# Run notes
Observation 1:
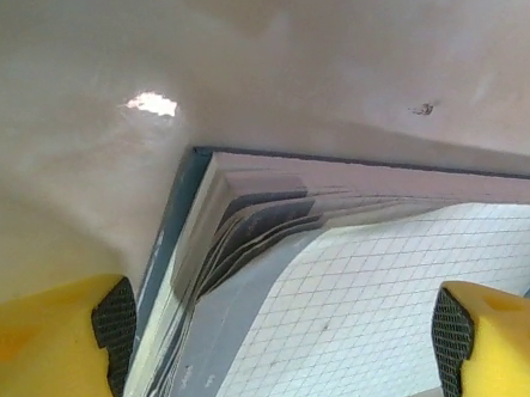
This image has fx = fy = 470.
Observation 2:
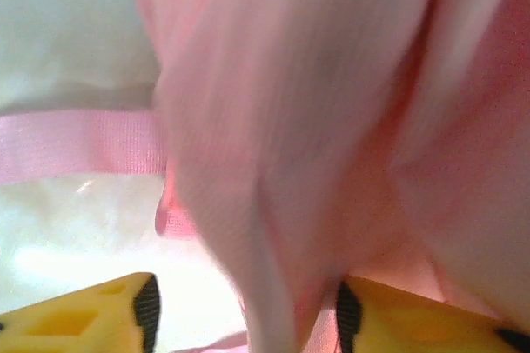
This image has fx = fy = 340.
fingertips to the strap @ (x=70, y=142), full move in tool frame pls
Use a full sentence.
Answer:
Using the gripper's own axes, the move from the fingertips to the strap @ (x=70, y=142) is 74 mm to the left, 19 mm up and 62 mm forward.
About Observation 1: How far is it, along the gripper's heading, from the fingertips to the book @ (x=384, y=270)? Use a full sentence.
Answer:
The approach-axis offset between the TCP and the book @ (x=384, y=270) is 17 mm.
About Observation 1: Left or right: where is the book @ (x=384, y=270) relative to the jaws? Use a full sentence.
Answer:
Measured against the claw, the book @ (x=384, y=270) lies right.
